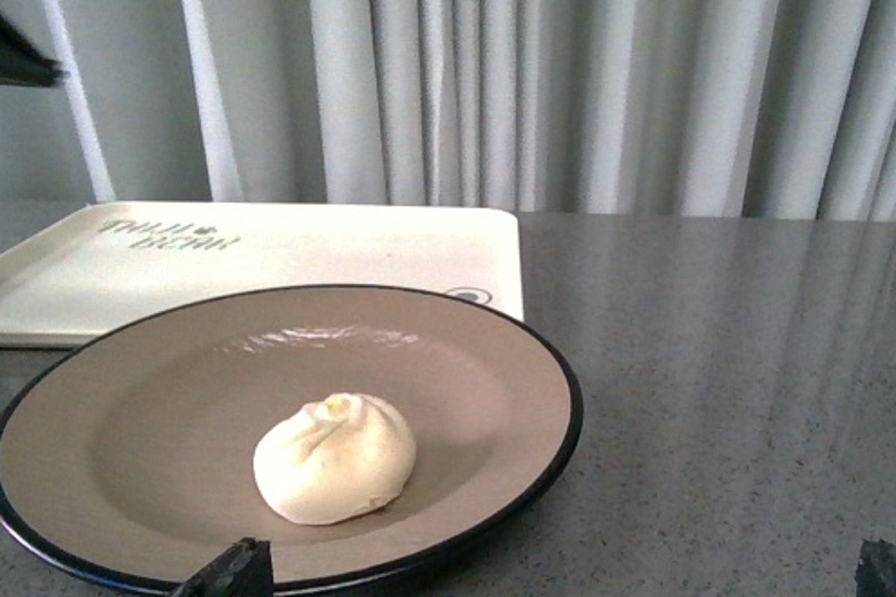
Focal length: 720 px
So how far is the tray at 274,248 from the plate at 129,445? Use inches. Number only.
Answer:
13.0
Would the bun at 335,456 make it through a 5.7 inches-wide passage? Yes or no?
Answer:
Yes
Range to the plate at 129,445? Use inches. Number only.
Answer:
11.5
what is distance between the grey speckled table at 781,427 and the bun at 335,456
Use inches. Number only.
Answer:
9.3
